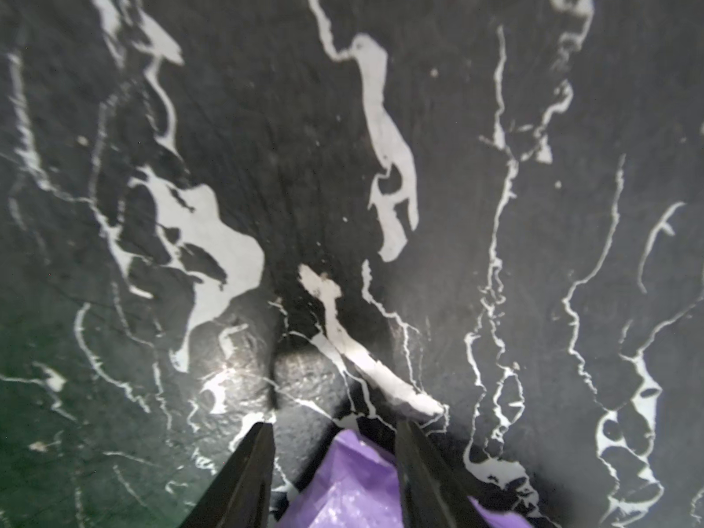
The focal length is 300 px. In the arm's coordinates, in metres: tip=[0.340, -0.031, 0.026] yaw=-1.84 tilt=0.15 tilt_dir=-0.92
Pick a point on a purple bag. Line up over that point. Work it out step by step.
Purple bag: at (350, 497)
Spot straight below the gripper: (335, 406)
Error right in the image ≈ 0.004 m
Error up in the image ≈ -0.021 m
Image right, in the arm's axes = (cos(yaw), sin(yaw)) = (cos(-1.84), sin(-1.84)) = (-0.266, -0.964)
Image up, in the arm's axes = (-sin(yaw), cos(yaw)) = (0.964, -0.266)
Move = error right × image right + error up × image up = 0.004 × (-0.266, -0.964) + (-0.021) × (0.964, -0.266) = (-0.021, 0.002) m
Target = tip + move = (0.340, -0.031) + (-0.021, 0.002) = (0.319, -0.029) m
Distance to move = √((-0.021)² + 0.002²) = 0.021 m
Already lined up (within 0.02 m)? 0.021 ≥ 0.02, so no
